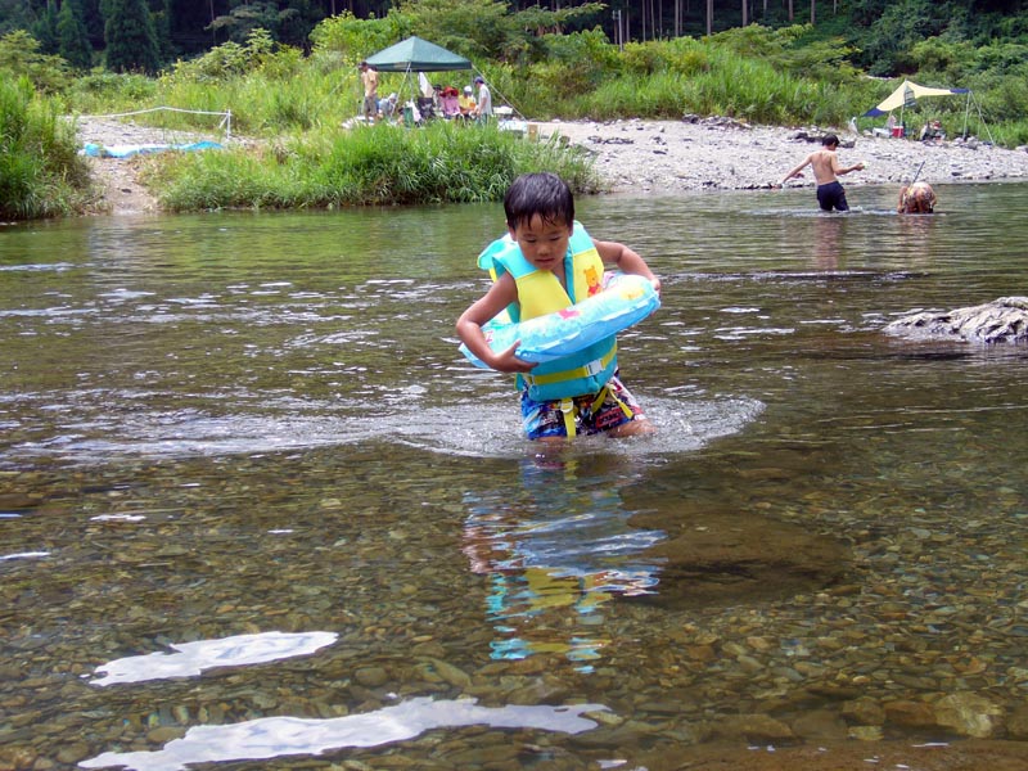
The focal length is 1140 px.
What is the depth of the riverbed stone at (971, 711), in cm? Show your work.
Edge pixels: (934, 714), (1001, 714)
True size ≈ 12.6 cm
Size in pixels = 1001 − 934 = 67 px
Depth = focal length × true size / size in pixels = 1140 × 12.6 / 67 = 214.4 cm
